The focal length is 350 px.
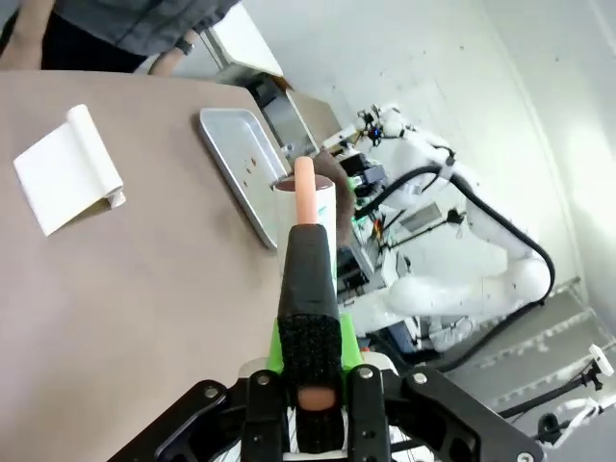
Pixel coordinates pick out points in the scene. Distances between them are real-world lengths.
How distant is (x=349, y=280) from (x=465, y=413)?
2270 millimetres

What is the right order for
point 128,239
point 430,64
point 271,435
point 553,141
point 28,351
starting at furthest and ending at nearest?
1. point 430,64
2. point 553,141
3. point 128,239
4. point 28,351
5. point 271,435

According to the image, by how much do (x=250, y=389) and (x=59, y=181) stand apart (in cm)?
35.3

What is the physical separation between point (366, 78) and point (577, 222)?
283.8 cm

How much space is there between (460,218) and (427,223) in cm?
46.8

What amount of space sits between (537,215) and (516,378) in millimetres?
1820

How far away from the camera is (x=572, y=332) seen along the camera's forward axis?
300.2 cm

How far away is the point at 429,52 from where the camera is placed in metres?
3.201

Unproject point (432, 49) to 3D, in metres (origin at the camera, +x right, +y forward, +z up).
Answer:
(1.265, 3.175, 2.142)

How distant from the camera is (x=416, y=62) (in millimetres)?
3301

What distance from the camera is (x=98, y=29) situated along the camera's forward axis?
0.432 m

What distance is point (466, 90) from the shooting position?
3219 mm

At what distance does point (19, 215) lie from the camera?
27.9 centimetres

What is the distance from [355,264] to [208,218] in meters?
1.768

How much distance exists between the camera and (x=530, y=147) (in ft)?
10.309

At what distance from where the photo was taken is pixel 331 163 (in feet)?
1.824

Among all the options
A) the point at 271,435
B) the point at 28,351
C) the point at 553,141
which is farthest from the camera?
the point at 553,141

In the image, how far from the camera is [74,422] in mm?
254

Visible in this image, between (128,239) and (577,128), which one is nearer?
(128,239)

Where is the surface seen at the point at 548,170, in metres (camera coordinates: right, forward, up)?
(2.546, 3.147, 0.852)

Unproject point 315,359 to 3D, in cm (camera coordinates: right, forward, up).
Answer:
(0.0, 10.5, -3.5)

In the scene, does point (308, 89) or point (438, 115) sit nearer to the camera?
point (438, 115)

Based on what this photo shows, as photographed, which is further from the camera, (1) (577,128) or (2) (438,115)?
(2) (438,115)
